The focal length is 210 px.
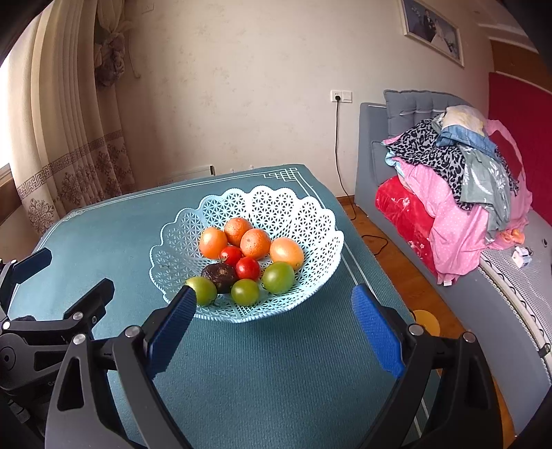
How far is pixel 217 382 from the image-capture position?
0.149 metres

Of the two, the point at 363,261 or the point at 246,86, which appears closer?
the point at 363,261

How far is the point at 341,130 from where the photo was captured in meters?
1.417

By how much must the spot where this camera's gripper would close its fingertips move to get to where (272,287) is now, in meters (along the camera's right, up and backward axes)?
(-0.002, -0.023, -0.081)

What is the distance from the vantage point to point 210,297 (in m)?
0.191

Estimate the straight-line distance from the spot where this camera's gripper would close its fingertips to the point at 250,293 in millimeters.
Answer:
80

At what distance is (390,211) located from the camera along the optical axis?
4.090ft

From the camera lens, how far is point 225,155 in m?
1.363

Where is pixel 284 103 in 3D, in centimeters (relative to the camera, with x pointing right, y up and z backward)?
(7.3, 83.6, -124.3)

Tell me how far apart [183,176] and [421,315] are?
163.7cm

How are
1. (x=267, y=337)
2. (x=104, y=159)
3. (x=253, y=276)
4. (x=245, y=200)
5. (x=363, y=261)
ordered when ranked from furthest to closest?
(x=104, y=159) > (x=245, y=200) > (x=363, y=261) > (x=253, y=276) > (x=267, y=337)

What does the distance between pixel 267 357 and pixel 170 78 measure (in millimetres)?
1488

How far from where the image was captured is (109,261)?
279 millimetres

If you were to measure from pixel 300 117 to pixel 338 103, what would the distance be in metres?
0.315

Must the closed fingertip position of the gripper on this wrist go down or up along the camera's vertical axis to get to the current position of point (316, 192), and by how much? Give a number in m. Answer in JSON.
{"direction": "up", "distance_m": 0.106}

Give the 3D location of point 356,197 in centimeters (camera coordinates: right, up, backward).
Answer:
(70.4, 26.2, -169.4)

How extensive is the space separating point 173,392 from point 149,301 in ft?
0.408

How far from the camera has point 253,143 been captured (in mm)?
1359

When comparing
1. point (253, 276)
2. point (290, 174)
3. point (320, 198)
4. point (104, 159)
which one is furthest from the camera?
point (104, 159)

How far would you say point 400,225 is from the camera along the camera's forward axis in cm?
117.0

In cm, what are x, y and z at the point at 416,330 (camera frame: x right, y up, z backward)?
(5.8, -4.1, -6.4)

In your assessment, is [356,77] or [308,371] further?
[356,77]

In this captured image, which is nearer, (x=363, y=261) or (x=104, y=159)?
(x=363, y=261)

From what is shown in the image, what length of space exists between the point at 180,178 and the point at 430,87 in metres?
2.349

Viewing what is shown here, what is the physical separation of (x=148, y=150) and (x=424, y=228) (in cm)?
179.4

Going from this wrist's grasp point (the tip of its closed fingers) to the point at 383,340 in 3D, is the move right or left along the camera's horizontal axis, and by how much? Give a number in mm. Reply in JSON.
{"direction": "right", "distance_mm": 44}

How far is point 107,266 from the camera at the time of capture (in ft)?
0.888
